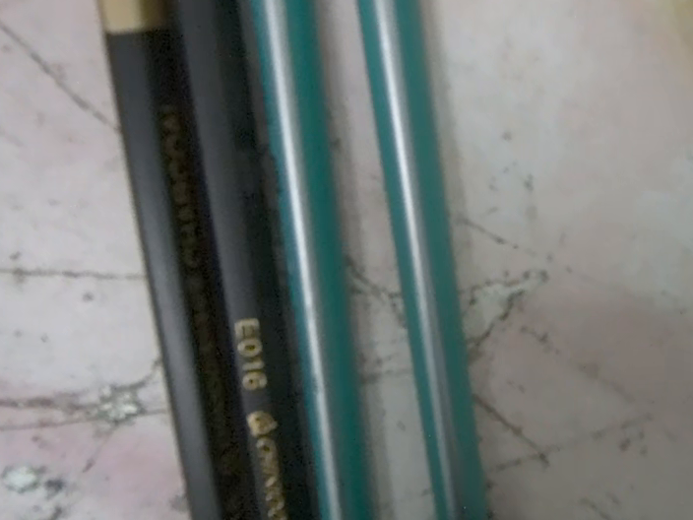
How far back from the lens is point (x=531, y=244), in cm? Roughly is fine. Spell it out. eight centimetres
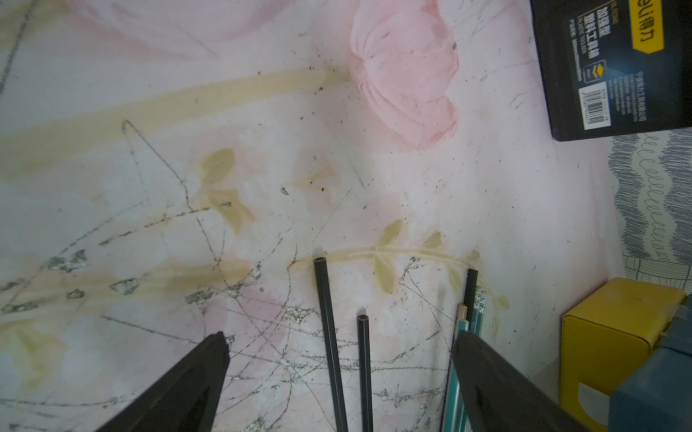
How far back from the lens is point (x=373, y=108), in cm? Roughly is fine. Spell it out. sixteen centimetres
